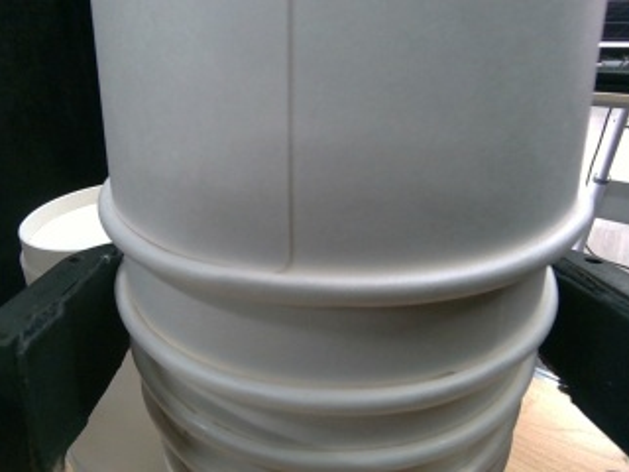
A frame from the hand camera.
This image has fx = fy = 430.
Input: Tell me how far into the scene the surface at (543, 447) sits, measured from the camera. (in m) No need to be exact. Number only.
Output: 0.34
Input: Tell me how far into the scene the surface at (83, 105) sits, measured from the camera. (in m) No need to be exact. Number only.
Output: 1.11
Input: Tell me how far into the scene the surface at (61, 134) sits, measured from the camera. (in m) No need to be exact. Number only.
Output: 1.09
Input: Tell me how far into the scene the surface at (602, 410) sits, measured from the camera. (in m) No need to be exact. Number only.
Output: 0.08
